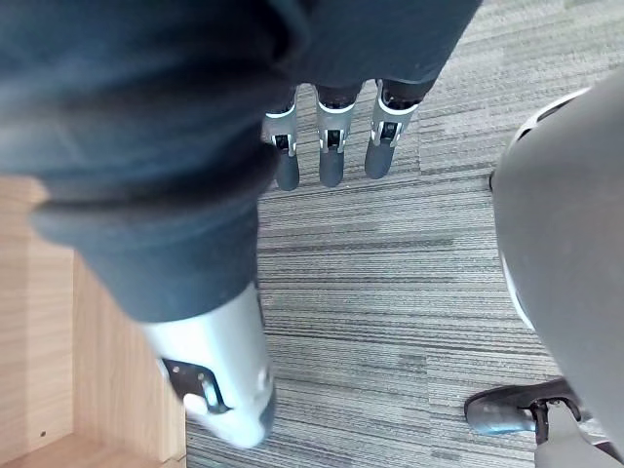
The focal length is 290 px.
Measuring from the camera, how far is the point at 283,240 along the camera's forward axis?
67.2 centimetres

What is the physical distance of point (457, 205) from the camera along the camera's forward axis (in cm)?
52.8

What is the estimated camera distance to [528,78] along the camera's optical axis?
0.494 m

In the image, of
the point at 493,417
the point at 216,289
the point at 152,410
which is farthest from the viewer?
the point at 152,410

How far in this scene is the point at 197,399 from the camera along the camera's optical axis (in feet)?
0.210

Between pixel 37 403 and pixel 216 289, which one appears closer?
pixel 216 289

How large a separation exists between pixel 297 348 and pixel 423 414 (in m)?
0.269

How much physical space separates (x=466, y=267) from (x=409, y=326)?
148 mm

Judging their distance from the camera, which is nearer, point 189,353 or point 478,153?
point 189,353

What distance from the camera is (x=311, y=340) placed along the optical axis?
2.078ft

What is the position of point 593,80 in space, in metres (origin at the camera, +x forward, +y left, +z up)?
(0.458, -0.463, 0.264)

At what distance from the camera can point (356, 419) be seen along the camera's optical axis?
58.8 cm

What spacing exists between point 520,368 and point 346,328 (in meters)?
0.296

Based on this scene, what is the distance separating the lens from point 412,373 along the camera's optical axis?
0.550 m

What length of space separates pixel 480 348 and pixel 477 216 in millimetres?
228

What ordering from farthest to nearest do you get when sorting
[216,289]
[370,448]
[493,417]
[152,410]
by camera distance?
[152,410] > [370,448] > [493,417] > [216,289]

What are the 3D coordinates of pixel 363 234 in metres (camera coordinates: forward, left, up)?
(0.596, -0.122, 0.023)

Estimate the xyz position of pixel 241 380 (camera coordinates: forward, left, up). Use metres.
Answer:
(0.065, 0.013, -0.030)

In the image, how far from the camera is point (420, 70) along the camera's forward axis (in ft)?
0.271

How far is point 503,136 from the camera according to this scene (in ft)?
1.655

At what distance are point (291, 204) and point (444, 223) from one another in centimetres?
31.7

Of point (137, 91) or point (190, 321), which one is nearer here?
point (137, 91)

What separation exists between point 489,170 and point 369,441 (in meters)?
0.552
